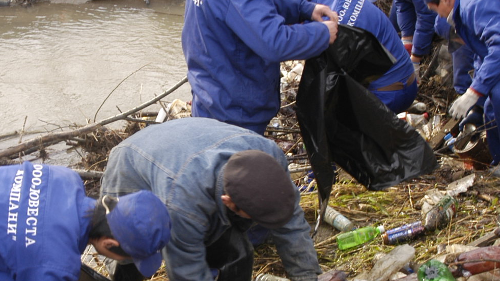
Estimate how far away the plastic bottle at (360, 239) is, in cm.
411.3
